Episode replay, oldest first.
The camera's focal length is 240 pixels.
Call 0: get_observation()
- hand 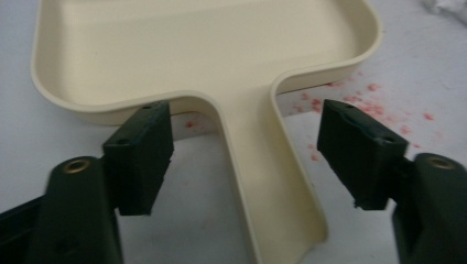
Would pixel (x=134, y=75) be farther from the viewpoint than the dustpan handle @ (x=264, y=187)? yes
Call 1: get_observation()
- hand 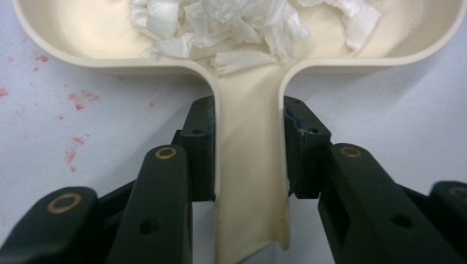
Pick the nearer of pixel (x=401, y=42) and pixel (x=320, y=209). pixel (x=320, y=209)
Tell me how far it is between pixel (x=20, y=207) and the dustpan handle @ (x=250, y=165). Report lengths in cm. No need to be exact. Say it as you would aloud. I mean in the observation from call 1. ten centimetres
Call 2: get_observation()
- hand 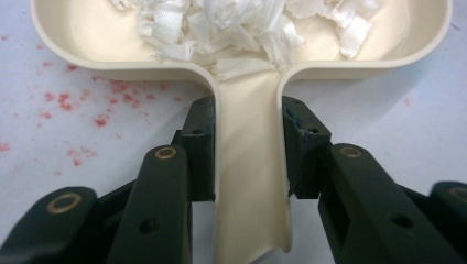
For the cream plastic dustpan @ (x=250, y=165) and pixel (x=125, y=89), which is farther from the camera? pixel (x=125, y=89)
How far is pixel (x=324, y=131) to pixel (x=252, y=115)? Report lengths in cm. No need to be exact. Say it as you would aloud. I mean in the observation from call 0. three centimetres
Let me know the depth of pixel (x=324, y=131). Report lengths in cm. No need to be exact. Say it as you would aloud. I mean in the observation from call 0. nine centimetres
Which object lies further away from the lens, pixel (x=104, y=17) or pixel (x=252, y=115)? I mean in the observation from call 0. pixel (x=104, y=17)
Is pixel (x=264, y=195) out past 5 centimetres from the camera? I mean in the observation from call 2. yes
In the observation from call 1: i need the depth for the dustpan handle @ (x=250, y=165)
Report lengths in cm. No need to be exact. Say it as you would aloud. nine centimetres
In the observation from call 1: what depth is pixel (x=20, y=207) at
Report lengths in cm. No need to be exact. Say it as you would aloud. ten centimetres
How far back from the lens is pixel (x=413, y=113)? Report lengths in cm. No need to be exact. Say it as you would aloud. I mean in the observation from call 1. eleven centimetres
